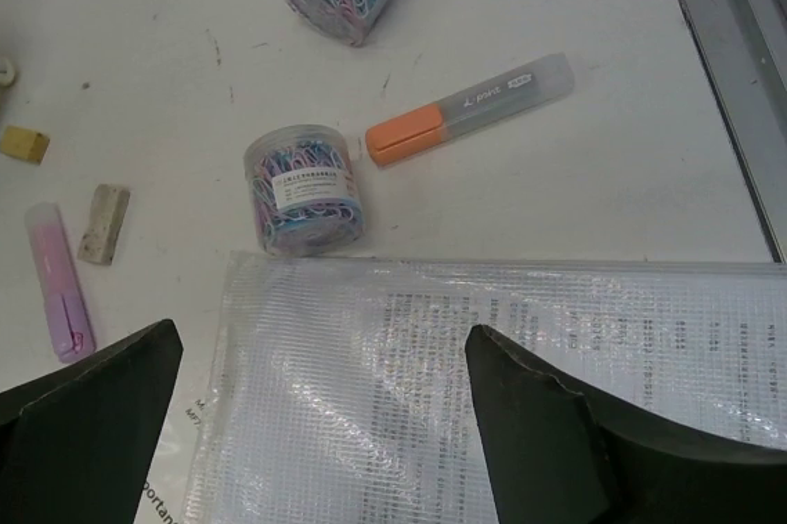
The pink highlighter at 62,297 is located 27.0 centimeters from the end effector's fingertips.
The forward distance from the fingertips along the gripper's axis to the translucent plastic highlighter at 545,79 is 19.1 centimeters.
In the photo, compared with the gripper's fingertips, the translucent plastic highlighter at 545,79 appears higher.
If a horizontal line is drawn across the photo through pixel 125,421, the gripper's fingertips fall above it.
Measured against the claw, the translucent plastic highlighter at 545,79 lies right.
